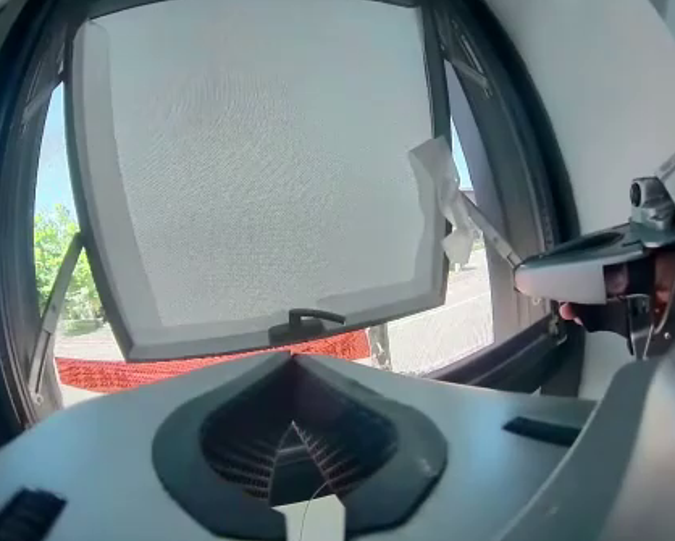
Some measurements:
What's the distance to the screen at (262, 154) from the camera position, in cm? 41.1 centimeters.
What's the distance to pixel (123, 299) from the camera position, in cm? 40.4 centimeters.
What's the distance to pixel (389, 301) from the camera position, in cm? 63.6 centimeters.
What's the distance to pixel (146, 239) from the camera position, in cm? 38.6 centimeters.
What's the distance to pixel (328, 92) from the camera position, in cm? 41.1 centimeters.
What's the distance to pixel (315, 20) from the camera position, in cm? 34.4 centimeters.
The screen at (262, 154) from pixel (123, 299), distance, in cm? 42.9 centimeters.
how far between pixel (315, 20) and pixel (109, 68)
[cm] 43.7 centimeters.
